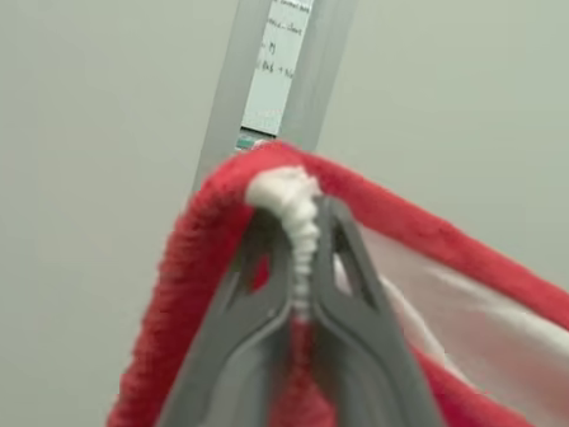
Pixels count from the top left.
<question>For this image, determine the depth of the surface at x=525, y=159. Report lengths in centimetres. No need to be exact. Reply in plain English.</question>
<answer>The surface at x=525, y=159 sits 70 cm from the camera.</answer>
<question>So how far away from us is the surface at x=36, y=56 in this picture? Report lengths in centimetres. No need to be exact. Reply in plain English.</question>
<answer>From the viewpoint of this photo, the surface at x=36, y=56 is 49 cm away.</answer>
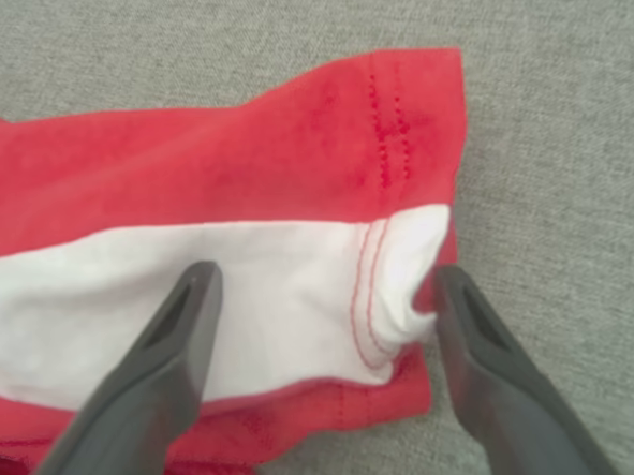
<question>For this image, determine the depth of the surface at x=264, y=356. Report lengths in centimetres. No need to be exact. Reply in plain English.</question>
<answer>The surface at x=264, y=356 sits 11 cm from the camera.</answer>
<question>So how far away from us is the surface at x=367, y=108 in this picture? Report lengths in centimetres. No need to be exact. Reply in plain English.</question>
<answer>From the viewpoint of this photo, the surface at x=367, y=108 is 11 cm away.</answer>
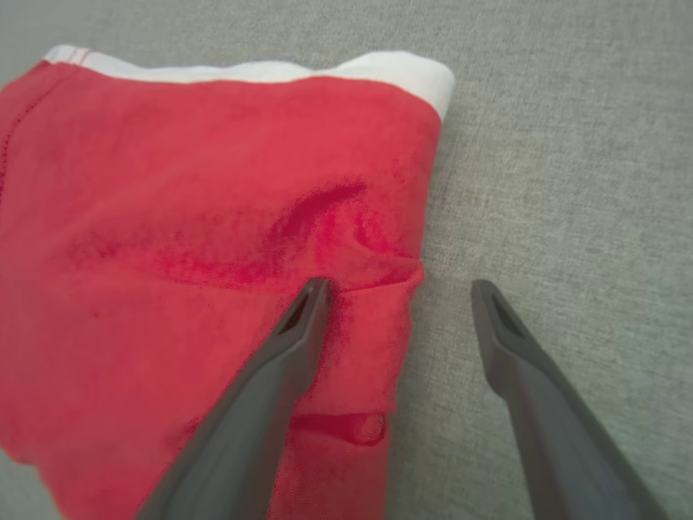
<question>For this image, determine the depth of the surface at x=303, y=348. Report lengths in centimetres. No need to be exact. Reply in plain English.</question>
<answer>The surface at x=303, y=348 sits 8 cm from the camera.</answer>
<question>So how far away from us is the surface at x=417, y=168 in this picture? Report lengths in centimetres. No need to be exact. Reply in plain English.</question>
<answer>From the viewpoint of this photo, the surface at x=417, y=168 is 10 cm away.</answer>
